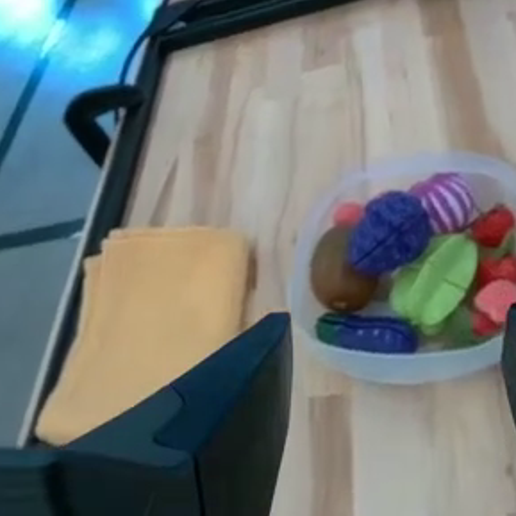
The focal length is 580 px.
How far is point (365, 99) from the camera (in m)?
0.574
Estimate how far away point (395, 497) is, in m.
0.351
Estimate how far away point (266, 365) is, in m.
0.083
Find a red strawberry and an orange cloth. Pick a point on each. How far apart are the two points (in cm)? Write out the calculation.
Red strawberry: at (495, 225), depth ≈ 40.4 cm
Orange cloth: at (165, 279), depth ≈ 46.7 cm
Gap in the image plane ≈ 25.3 cm
Depth gap = 46.7 - 40.4 = 6.3 cm
Straight-line distance = sqrt(gap in the image plane^2 + depth gap^2) = sqrt(25.3^2 + 6.3^2) = 26.1 cm
